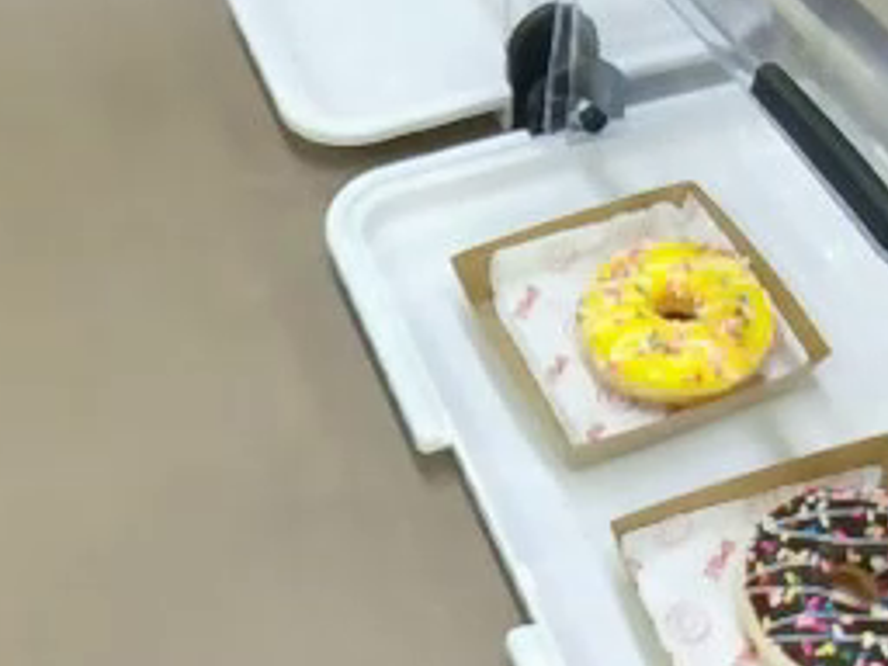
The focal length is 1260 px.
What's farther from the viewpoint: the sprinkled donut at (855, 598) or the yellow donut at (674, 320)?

the yellow donut

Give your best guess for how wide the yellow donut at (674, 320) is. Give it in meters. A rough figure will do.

approx. 0.09 m

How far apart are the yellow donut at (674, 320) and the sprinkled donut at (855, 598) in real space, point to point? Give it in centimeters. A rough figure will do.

approx. 18 cm

